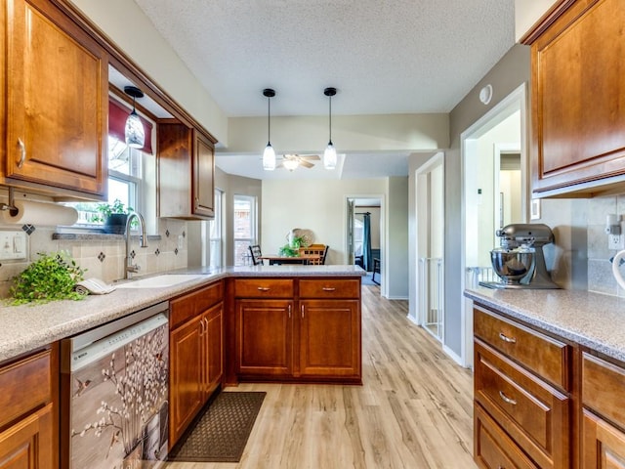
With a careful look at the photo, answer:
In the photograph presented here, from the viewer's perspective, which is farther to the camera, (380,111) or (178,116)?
(380,111)

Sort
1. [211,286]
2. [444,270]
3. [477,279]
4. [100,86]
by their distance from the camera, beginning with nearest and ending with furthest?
[100,86] < [211,286] < [477,279] < [444,270]

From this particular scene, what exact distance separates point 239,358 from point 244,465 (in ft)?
3.18

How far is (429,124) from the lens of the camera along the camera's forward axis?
3281 millimetres

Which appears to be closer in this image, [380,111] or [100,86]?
[100,86]

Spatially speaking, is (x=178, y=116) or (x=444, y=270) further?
(x=444, y=270)

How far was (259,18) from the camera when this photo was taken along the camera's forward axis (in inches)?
73.7

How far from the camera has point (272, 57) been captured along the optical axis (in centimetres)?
227

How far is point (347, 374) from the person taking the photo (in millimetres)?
2584

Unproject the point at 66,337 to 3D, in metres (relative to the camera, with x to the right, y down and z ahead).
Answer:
(-0.78, 0.33, 1.02)

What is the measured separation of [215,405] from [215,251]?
151 inches

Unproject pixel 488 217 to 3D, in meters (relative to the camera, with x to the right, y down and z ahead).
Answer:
(1.75, -0.17, 3.21)

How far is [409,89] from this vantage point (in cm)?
278

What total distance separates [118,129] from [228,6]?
1.05 meters

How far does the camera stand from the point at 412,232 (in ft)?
15.7

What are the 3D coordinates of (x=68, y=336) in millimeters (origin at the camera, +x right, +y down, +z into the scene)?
(-777, 325, 1029)

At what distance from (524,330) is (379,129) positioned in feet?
8.20

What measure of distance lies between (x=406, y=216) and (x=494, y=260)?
180 inches

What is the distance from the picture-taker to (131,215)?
6.96 feet

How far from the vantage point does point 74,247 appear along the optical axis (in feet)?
5.76

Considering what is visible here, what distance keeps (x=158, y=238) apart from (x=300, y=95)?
5.68 feet

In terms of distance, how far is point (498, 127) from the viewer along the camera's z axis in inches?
128

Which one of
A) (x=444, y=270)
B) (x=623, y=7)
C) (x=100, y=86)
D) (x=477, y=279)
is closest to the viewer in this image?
(x=623, y=7)
